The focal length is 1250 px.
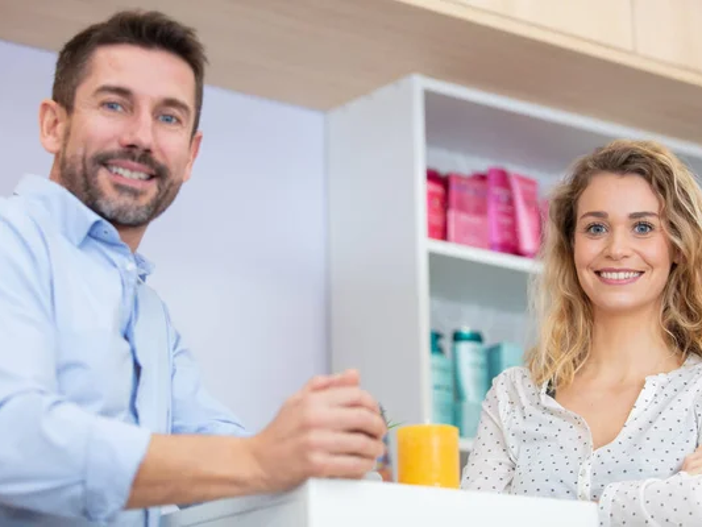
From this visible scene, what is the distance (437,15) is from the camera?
2311 millimetres

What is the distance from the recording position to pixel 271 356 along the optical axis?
8.48ft

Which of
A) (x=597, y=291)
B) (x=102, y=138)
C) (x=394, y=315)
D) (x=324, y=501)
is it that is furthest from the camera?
(x=394, y=315)

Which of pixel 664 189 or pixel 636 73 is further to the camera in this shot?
pixel 636 73

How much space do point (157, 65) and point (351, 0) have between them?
70 centimetres

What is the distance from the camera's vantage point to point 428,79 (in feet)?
8.38

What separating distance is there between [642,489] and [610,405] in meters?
0.25

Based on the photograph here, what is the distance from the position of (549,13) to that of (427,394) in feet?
2.57

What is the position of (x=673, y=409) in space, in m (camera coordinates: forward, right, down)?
(1.85, 0.48, 0.22)

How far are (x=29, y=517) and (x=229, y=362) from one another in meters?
1.20

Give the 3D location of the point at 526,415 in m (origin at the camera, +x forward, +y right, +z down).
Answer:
(1.97, 0.28, 0.24)

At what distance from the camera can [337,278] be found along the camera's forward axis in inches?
104

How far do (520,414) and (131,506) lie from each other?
3.01 feet

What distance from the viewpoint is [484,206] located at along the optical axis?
2.69 meters

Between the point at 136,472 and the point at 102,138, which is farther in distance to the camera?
the point at 102,138

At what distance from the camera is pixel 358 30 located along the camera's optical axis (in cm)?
237

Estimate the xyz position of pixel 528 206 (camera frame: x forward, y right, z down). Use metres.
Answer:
(2.75, 0.39, -0.13)

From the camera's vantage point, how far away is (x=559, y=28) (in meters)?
2.46

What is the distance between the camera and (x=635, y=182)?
6.67 feet

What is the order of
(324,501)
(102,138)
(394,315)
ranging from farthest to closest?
(394,315)
(102,138)
(324,501)

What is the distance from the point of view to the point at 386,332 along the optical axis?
2.50m

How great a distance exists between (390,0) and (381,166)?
1.39 ft
